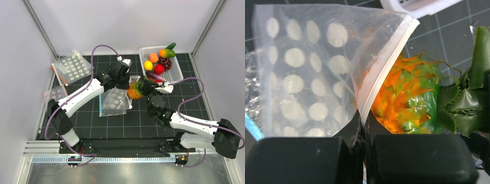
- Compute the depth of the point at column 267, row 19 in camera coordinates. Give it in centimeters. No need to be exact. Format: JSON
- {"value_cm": 28}
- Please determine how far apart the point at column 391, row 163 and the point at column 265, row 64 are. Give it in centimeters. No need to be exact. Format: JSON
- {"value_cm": 34}
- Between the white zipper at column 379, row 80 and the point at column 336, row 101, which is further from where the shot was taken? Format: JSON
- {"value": "point at column 336, row 101"}
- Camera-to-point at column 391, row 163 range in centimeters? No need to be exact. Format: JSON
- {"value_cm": 3}
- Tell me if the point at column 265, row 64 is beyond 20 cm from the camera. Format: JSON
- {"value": true}
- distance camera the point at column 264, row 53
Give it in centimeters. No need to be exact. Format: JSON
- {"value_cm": 28}
